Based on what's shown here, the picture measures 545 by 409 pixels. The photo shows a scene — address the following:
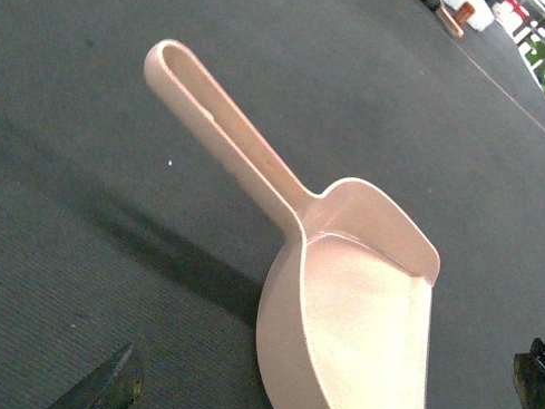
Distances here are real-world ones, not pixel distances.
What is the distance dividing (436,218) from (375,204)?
0.596 feet

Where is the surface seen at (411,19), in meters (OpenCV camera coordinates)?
(0.342, -0.454, 1.107)

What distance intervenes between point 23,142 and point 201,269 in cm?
12.8

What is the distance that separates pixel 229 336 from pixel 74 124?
17.1 centimetres

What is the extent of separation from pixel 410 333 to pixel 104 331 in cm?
23.5

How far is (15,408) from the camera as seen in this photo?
190mm

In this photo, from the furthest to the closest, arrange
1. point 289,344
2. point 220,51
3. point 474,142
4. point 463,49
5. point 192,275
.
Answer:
point 463,49 → point 474,142 → point 220,51 → point 192,275 → point 289,344

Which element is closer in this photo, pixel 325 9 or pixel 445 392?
pixel 445 392

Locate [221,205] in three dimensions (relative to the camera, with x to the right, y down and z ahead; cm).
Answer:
(-3.7, 0.1, 33.0)

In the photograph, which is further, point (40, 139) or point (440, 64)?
point (440, 64)

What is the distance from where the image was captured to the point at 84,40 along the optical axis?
364 millimetres

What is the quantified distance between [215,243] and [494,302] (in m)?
0.323

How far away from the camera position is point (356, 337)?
319mm

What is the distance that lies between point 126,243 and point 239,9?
0.408 metres

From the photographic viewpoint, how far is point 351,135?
52.6cm

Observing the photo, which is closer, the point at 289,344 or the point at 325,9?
the point at 289,344

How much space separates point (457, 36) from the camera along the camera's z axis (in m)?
1.275

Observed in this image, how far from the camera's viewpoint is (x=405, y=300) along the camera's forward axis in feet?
1.224

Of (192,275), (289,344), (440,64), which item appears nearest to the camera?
(289,344)

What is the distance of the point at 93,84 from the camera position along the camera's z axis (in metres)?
0.337

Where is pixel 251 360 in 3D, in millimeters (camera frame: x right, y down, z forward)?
(-13, 93, 262)

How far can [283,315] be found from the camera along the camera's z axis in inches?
9.36

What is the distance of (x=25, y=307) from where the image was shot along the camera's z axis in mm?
219
